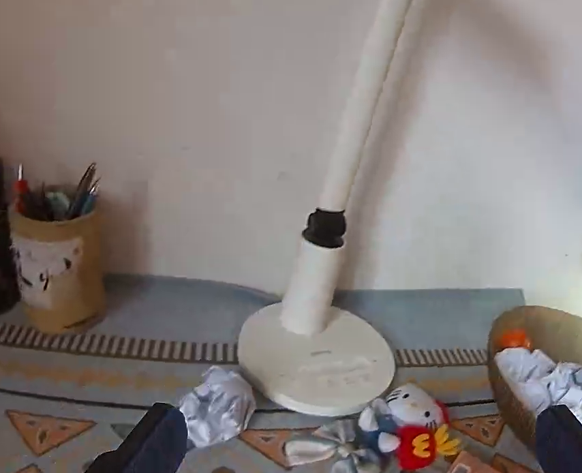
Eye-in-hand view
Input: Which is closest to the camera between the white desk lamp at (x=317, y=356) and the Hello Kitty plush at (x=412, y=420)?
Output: Pretty sure it's the Hello Kitty plush.
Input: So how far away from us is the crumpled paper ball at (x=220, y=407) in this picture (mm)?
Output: It's 285 mm away.
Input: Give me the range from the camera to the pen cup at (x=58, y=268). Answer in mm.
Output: The camera is 339 mm from the pen cup at (x=58, y=268).
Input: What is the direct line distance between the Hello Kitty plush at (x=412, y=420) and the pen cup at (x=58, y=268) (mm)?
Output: Approximately 338 mm.
